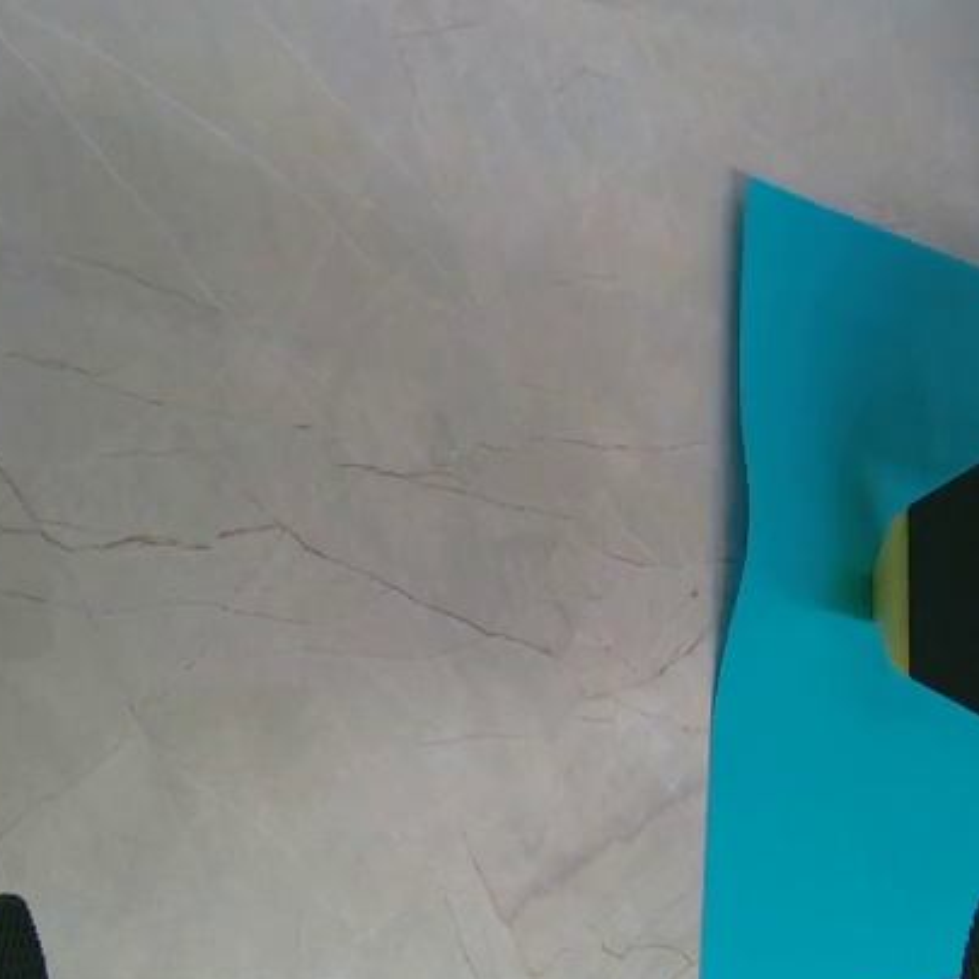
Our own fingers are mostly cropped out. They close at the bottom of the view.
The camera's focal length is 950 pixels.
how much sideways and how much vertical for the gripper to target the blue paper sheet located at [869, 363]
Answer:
right: 9.2 cm, up: 1.9 cm
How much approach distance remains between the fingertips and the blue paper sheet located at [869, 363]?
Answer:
16.4 cm
